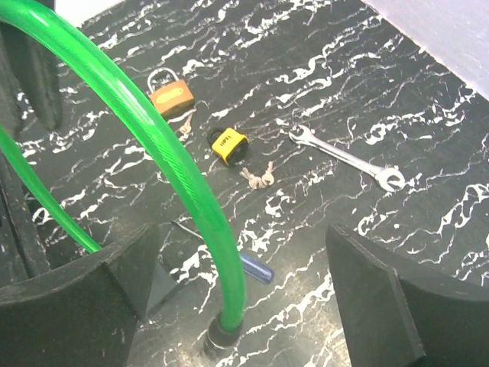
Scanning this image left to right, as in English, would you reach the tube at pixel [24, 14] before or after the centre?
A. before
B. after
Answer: A. before
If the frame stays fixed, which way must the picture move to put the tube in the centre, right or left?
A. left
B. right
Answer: B. right
